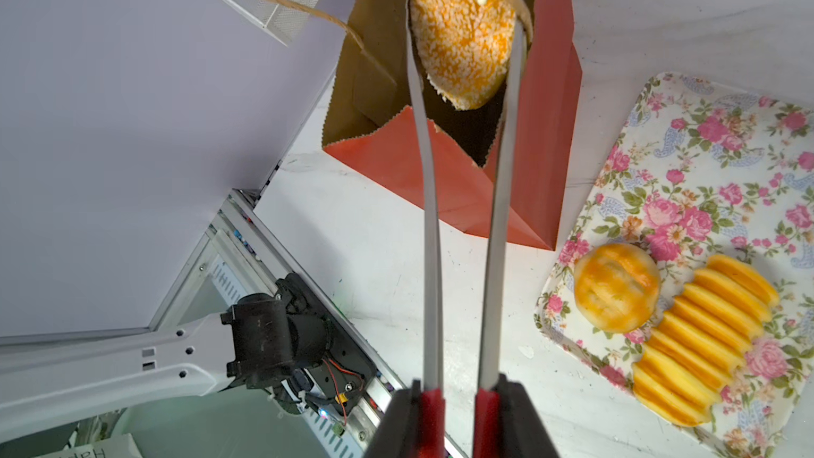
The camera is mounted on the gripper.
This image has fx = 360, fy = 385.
Prompt: What's the camera depth reading for the speckled loaf located at (459, 0)?
Response: Approximately 140 millimeters

Prompt: What's the camera depth reading for the floral tray located at (780, 175)?
Response: Approximately 338 millimeters

Prompt: Estimate how far the floral tray located at (780, 175) sits to the left or right of the gripper tips.
Response: 306 millimeters to the right

Prompt: Is the speckled loaf located at (459, 0) within 50 millimeters of the gripper's line of approach?
Response: Nope

